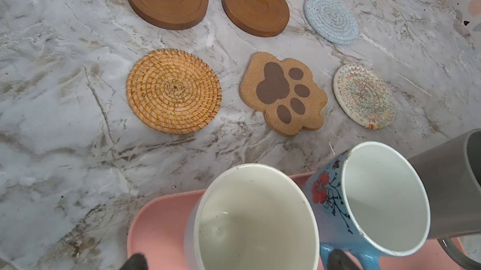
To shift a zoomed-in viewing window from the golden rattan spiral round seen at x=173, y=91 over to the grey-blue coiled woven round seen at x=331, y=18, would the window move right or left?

Right.

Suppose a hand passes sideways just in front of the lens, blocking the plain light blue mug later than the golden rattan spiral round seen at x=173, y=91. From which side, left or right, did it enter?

Left.

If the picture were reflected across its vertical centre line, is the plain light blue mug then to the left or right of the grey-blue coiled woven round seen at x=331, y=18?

Right.

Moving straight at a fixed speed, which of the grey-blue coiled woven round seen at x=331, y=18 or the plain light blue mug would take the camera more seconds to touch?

The grey-blue coiled woven round.

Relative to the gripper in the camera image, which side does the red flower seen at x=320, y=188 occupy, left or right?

Right.

